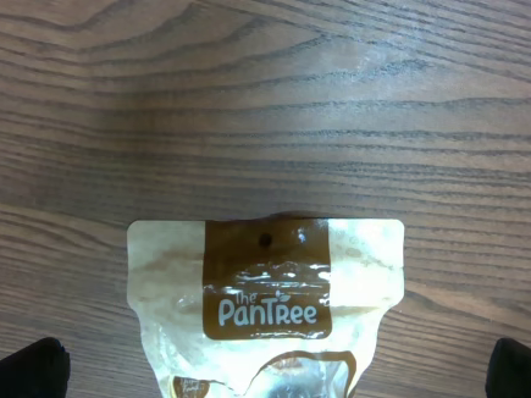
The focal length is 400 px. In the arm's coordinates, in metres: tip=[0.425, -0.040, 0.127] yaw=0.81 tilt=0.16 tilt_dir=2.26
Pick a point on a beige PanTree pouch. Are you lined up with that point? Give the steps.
Beige PanTree pouch: pixel (263, 294)
Spot straight below the gripper: (265, 211)
Gap right in the image ~ -0.001 m
Gap up in the image ~ -0.041 m
Image right, in the arm's axes = (cos(yaw), sin(yaw)) = (cos(0.81), sin(0.81)) = (0.689, 0.724)
Image up, in the arm's axes = (-sin(yaw), cos(yaw)) = (-0.724, 0.689)
Move = gap right * image right + gap up * image up = -0.001 * (0.689, 0.724) + (-0.041) * (-0.724, 0.689) = (0.029, -0.029) m
Target = tip + move = (0.425, -0.040) + (0.029, -0.029) = (0.454, -0.069) m
Distance to move = sqrt(0.029**2 + (-0.029)**2) = 0.041 m
Lined up (within 0.02 m)? 0.041 >= 0.02, so no
